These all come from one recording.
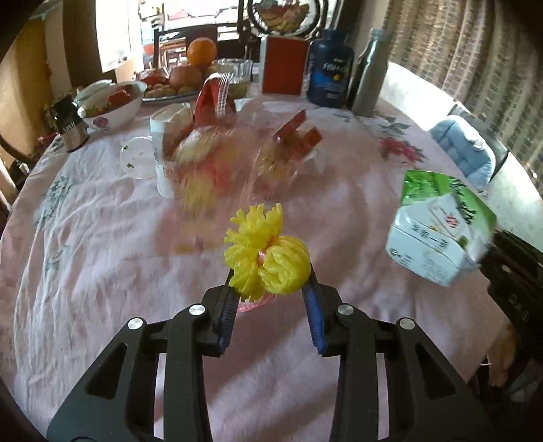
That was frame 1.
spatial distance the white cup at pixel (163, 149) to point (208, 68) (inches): 13.9
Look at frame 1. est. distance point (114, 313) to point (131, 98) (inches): 15.2
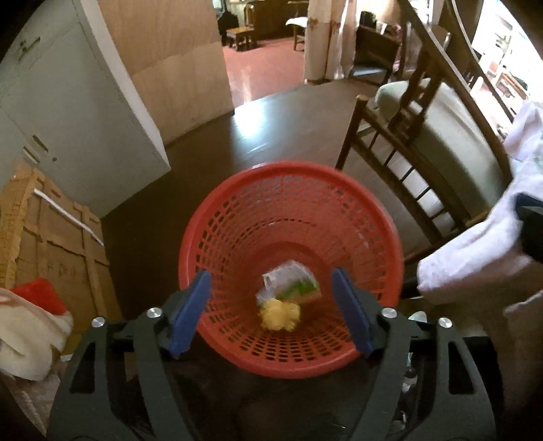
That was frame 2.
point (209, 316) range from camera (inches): 6.9
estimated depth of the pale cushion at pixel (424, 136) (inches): 14.7
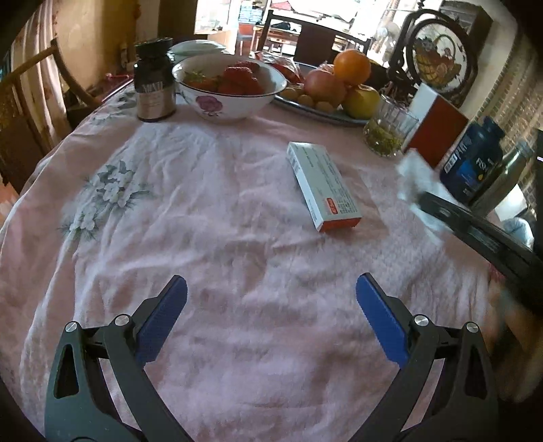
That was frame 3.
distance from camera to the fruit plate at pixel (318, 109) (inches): 11.9
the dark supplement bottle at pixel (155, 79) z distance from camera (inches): 7.6
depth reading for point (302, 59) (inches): 33.0
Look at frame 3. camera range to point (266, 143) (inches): 9.4
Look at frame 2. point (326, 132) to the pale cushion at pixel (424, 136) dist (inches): 29.9
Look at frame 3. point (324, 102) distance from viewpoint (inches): 11.8
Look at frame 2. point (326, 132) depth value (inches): 42.3
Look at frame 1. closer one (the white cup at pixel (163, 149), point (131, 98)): white cup at pixel (163, 149)
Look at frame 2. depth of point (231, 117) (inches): 47.3
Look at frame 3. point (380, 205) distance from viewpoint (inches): 8.7
